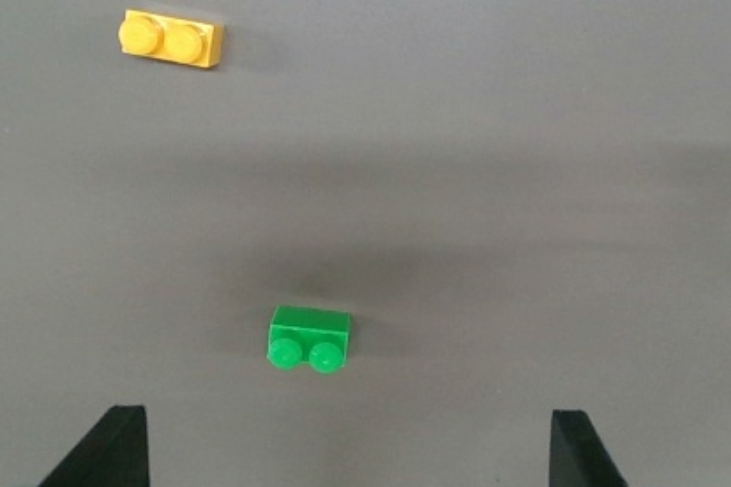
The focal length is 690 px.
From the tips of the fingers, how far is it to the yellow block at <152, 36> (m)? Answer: It measures 0.389 meters.
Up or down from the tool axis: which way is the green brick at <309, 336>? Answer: Go down.
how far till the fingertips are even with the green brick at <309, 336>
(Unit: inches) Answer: 14.9 inches.
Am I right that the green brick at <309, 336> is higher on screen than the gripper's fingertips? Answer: Yes.
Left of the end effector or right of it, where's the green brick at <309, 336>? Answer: Confirmed: left.
